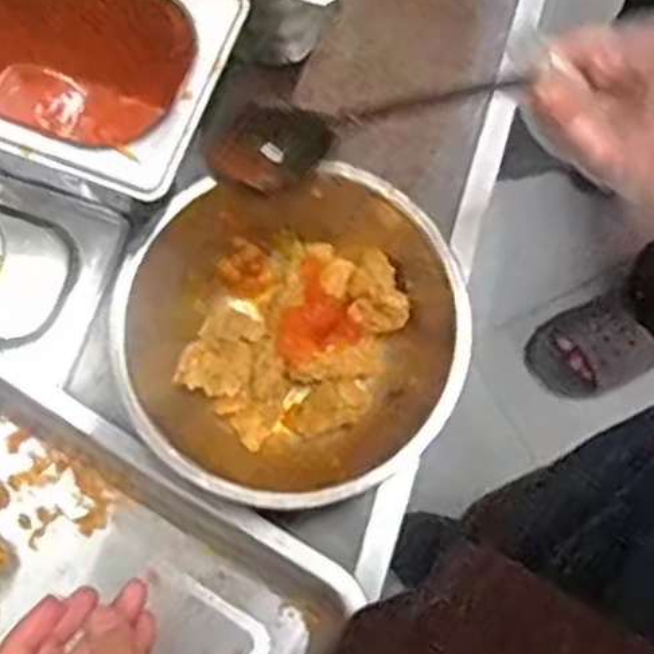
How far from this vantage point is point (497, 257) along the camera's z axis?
1338mm

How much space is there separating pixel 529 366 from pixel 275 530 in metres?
0.920

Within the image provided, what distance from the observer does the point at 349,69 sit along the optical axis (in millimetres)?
575

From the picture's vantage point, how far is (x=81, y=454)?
50.8 centimetres

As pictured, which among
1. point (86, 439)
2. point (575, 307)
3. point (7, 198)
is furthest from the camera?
point (575, 307)

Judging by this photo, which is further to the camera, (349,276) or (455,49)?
(455,49)

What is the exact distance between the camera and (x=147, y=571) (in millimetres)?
506

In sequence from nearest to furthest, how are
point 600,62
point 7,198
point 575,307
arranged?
point 600,62 < point 7,198 < point 575,307

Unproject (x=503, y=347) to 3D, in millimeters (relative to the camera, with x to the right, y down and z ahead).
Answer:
(247, 28, 1339)

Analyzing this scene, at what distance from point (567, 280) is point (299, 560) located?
3.046ft

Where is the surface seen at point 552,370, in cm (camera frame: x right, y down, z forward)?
(31.0, 5.9, 132.3)

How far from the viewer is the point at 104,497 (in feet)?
1.697

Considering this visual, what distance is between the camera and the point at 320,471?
0.505m

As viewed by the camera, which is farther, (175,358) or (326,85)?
(326,85)

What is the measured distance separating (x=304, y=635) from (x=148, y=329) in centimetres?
17.8

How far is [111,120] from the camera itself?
0.538m

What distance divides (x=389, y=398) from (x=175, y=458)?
12.6 cm

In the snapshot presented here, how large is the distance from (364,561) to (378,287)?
0.144 metres

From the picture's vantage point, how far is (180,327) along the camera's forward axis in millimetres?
523

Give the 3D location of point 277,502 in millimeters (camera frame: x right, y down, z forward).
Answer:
(-22, 80, 442)

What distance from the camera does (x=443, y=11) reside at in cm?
58.3

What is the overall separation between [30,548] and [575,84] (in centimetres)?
35.9

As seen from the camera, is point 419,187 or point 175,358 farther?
point 419,187
